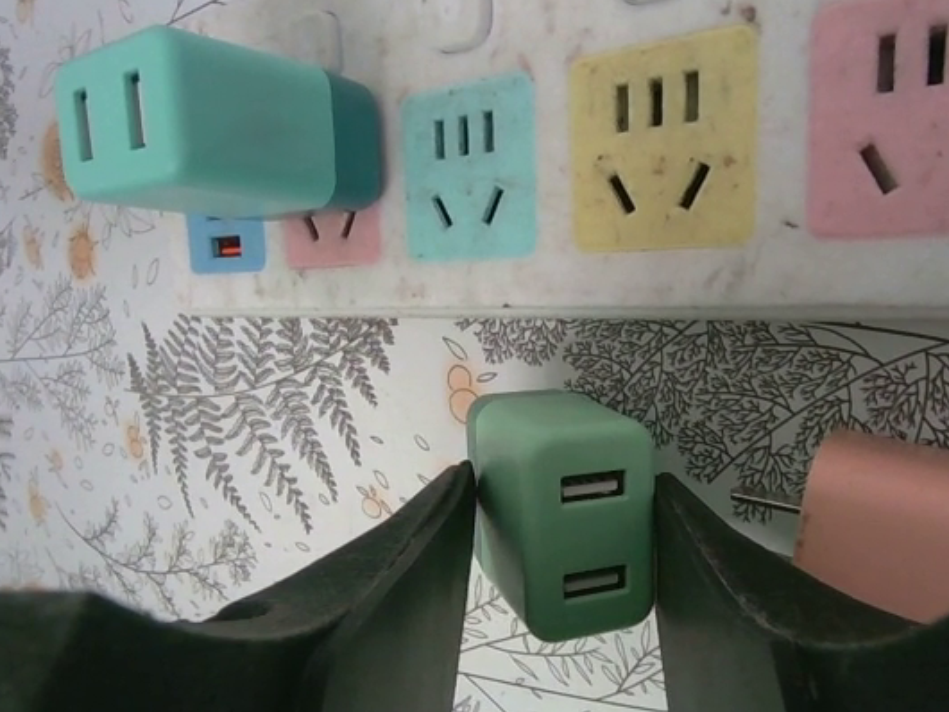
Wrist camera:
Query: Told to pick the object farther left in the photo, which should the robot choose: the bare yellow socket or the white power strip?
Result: The white power strip
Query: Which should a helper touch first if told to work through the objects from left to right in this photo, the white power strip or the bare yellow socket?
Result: The white power strip
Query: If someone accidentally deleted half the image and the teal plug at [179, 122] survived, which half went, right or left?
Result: Right
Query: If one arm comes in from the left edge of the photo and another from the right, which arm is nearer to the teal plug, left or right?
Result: Left
